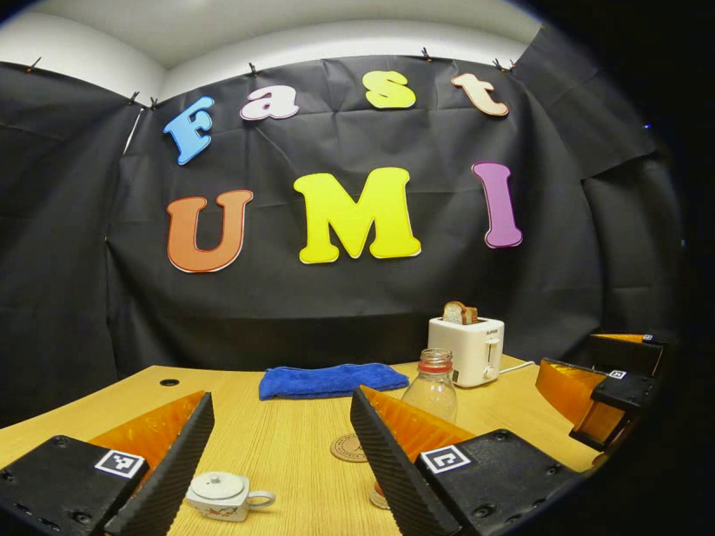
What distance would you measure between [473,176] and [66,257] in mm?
1319

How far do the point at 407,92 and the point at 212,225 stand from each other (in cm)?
88.0

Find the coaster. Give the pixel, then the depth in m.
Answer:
(350, 448), 0.329 m

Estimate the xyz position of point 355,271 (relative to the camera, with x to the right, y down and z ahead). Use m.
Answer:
(-0.004, 0.010, 0.725)

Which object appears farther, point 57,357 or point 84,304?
point 84,304

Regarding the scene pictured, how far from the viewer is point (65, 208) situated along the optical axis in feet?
1.642

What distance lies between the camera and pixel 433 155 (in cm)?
78.4

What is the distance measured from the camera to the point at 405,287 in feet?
2.370

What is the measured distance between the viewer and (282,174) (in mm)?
780

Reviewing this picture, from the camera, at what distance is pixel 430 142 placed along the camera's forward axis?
0.791 m

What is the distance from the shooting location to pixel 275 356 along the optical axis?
0.692 meters

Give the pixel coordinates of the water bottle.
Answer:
[430,388]

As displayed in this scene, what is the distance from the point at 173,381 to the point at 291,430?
378 millimetres

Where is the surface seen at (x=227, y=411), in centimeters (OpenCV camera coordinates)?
(-23.3, 31.8, 42.4)

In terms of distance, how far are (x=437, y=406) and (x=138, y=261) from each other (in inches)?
36.69

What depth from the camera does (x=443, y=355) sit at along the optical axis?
8.32 inches

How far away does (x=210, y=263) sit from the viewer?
28.43 inches
